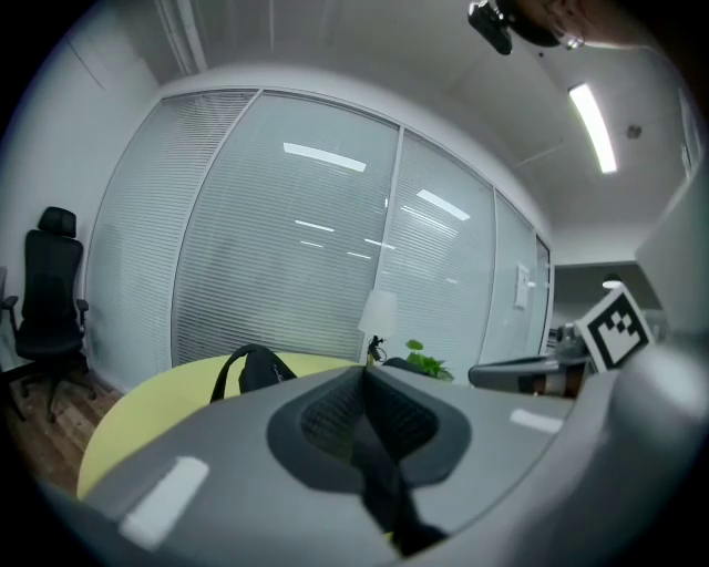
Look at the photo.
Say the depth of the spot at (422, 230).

1037 millimeters

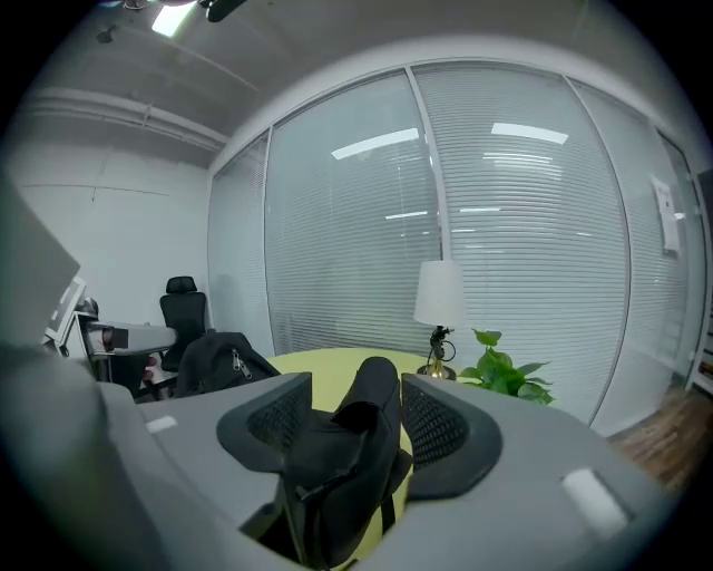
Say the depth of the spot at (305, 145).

900 millimeters

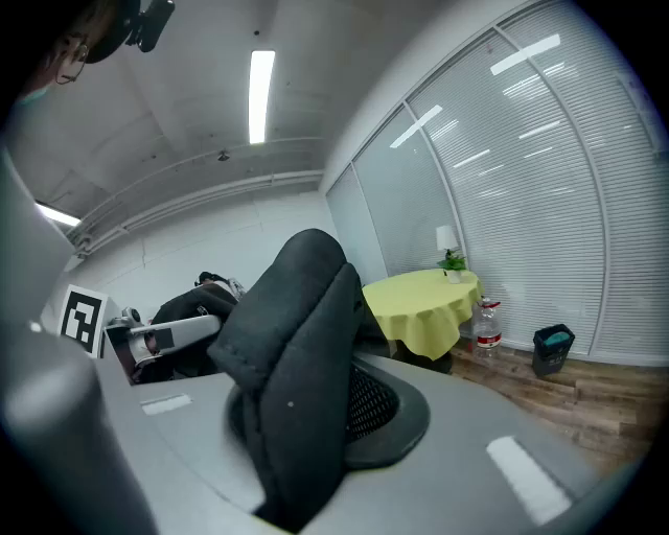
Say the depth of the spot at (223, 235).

2639 millimeters

